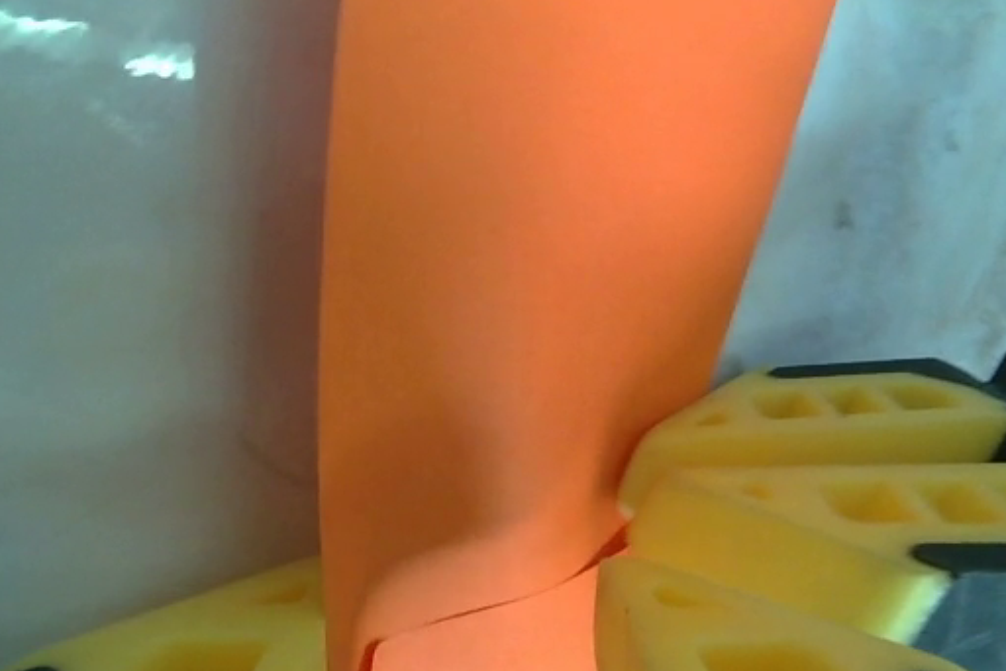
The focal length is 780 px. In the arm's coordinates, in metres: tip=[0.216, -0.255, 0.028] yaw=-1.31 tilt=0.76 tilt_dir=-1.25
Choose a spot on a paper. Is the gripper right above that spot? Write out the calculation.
Paper: at (550, 224)
Going straight down, the gripper lands at: (425, 546)
Offset right in the picture ~ 0.022 m
Offset up in the picture ~ 0.039 m
Picture right, in the arm's axes = (cos(yaw), sin(yaw)) = (cos(-1.31), sin(-1.31)) = (0.258, -0.966)
Picture up, in the arm's axes = (-sin(yaw), cos(yaw)) = (0.966, 0.258)
Move = offset right * picture right + offset up * picture up = 0.022 * (0.258, -0.966) + 0.039 * (0.966, 0.258) = (0.043, -0.011) m
Target = tip + move = (0.216, -0.255) + (0.043, -0.011) = (0.259, -0.266) m
Distance to move = sqrt(0.043**2 + (-0.011)**2) = 0.044 m
Lined up (within 0.02 m)? 0.044 >= 0.02, so no
